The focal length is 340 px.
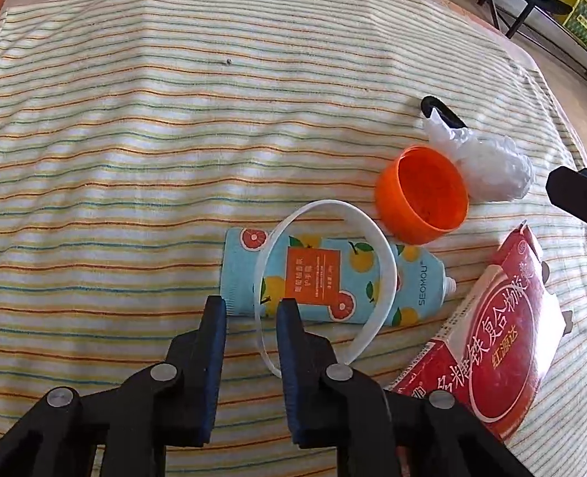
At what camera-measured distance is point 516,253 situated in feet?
0.54

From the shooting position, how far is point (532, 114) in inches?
10.63

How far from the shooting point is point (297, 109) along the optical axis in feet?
0.57

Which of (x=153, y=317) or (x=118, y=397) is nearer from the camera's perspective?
(x=118, y=397)

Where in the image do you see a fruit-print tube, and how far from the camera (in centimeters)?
(330, 284), 13.9 centimeters

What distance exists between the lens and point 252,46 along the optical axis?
0.18 m

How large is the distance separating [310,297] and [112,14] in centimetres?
21.2

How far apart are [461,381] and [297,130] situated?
143mm

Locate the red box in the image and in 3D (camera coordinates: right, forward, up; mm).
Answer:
[500, 336], at (103, 140, -49)

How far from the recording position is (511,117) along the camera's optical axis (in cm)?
24.9

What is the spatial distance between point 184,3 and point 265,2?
2.38 inches

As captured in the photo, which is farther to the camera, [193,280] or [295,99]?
[295,99]

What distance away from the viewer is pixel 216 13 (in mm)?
185

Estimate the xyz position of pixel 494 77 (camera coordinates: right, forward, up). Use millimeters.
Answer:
(208, 268, 155)

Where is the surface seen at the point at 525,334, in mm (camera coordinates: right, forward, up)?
(125, 145, -51)

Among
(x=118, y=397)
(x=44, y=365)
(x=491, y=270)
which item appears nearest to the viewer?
(x=118, y=397)

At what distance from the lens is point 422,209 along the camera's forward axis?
165 mm

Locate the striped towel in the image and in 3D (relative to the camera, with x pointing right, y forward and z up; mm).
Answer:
(137, 138), at (-71, 141, 46)

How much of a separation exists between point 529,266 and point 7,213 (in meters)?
0.27

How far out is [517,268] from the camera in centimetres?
15.9
